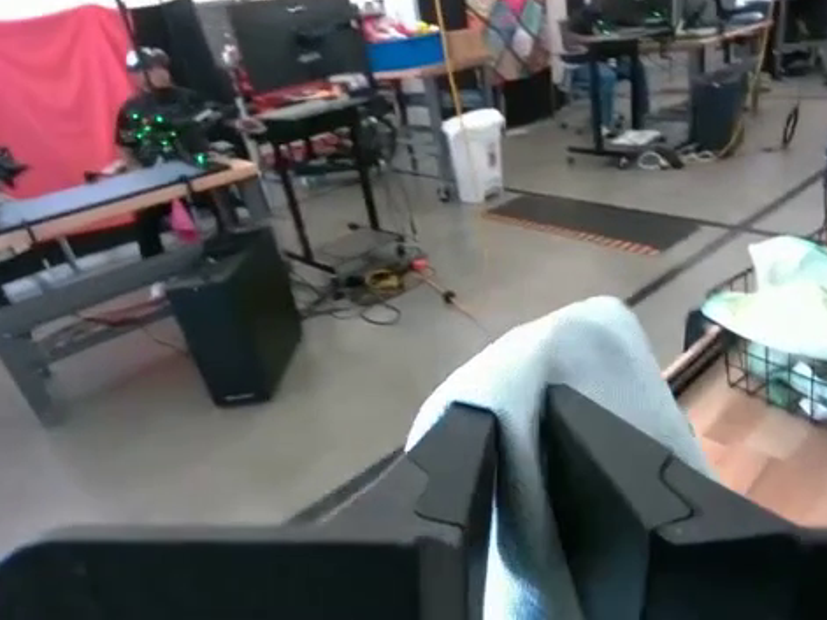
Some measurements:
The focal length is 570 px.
[request] Estimate how far from the lens the towel @ 582,348 is.
[reply] 110 mm
[request] L/R offset to the towel @ 582,348 from the tips?
[reply] right 12 mm
[request] need the TCP aimed at the towel @ 582,348, camera frame up or down?
[reply] up
